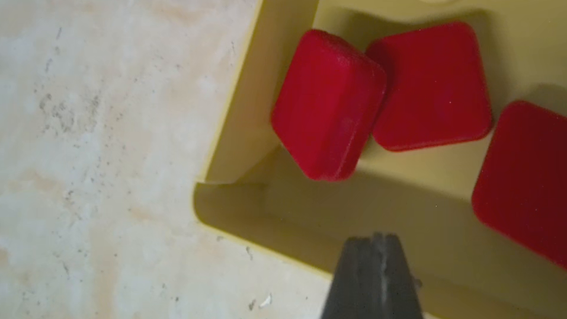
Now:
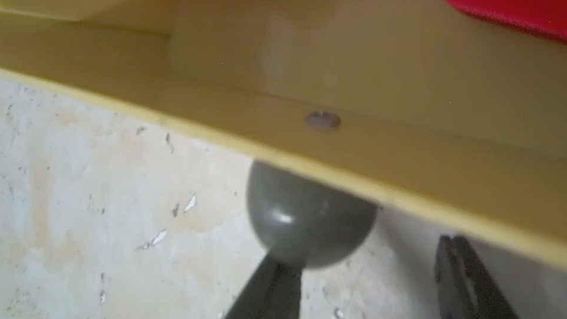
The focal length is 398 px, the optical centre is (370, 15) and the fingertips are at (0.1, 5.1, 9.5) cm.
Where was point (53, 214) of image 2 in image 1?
[119, 296]
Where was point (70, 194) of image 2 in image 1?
[141, 281]
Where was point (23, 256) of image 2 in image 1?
out of view
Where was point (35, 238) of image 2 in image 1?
[95, 317]
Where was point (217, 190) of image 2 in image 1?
[290, 293]
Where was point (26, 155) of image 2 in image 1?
[89, 240]
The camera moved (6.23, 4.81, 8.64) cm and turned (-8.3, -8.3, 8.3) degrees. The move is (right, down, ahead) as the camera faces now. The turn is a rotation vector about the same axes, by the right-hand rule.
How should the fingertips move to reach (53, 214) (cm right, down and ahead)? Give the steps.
In image 1: (119, 296)
Lens distortion: small
Corrected for the turn = (119, 296) rotated by (8.3, 8.3, -8.3) degrees = (242, 226)
Disparity in x = 242 - 53 = 189 px
Pixels from centre = 242 - 370 = -128 px
Depth = (focal length * move right - pixels from centre * move ahead) / disparity = (398 * 6.23 - (-128) * 8.64) / 189 = (2479.54 - (-1105.92)) / 189 = 3585.46 / 189 = 19.0 cm
Right of the camera ~ -15.2 cm
Down from the camera ~ 8.8 cm
Offset = (right, down, depth) - fingertips = (-15.2, 8.8, 19.0) - (0.1, 5.1, 9.5) = (-15.3, 3.7, 9.5) cm
Between the fingers? no
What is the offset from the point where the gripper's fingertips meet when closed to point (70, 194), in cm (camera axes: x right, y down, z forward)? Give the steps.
In image 1: (141, 281)
Lens distortion: small
Corrected for the turn = (141, 281) rotated by (8.3, 8.3, -8.3) degrees = (257, 214)
Disparity in x = 257 - 70 = 187 px
Pixels from centre = 257 - 370 = -113 px
Depth = (focal length * move right - pixels from centre * move ahead) / disparity = (398 * 6.23 - (-113) * 8.64) / 187 = (2479.54 - (-976.32)) / 187 = 3455.86 / 187 = 18.5 cm
Right of the camera ~ -14.0 cm
Down from the camera ~ 7.7 cm
Offset = (right, down, depth) - fingertips = (-14.0, 7.7, 18.5) - (0.1, 5.1, 9.5) = (-14.1, 2.6, 9.0) cm
Between the fingers? no
